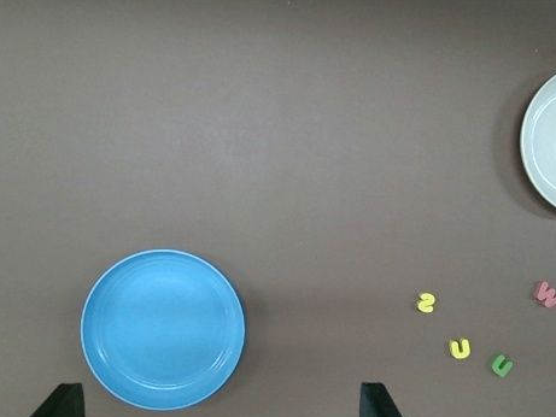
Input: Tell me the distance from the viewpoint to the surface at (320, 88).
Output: Approximately 59.9cm.
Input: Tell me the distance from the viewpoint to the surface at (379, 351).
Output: Approximately 60.9cm.
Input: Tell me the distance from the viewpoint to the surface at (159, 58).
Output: Approximately 57.9cm.
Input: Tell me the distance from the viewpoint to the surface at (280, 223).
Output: Approximately 59.6cm.
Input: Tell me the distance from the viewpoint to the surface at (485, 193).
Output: Approximately 62.1cm.
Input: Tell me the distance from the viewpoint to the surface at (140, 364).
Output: Approximately 57.5cm.
